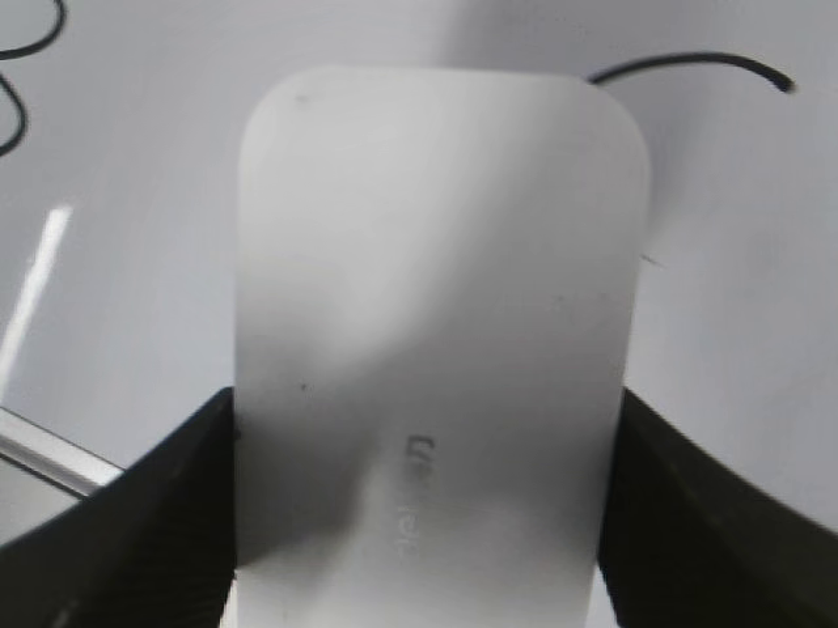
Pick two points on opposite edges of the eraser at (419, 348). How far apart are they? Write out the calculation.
Physical span ≈ 6.0 cm
Edges: (236, 346), (627, 352)
Apparent span = sqrt((627 - 236)^2 + (352 - 346)^2) = 391 px
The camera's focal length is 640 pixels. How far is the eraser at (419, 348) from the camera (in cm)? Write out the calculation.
Depth = focal length * physical span / apparent span = 640 * 6.0 / 391 = 9.8 cm
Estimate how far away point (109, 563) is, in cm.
6.6
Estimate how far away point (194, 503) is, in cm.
8.6
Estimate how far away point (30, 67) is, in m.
0.250
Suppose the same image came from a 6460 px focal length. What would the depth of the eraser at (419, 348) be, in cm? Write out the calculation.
Depth = focal length * physical span / apparent span = 6460 * 6.0 / 391 = 99.1 cm
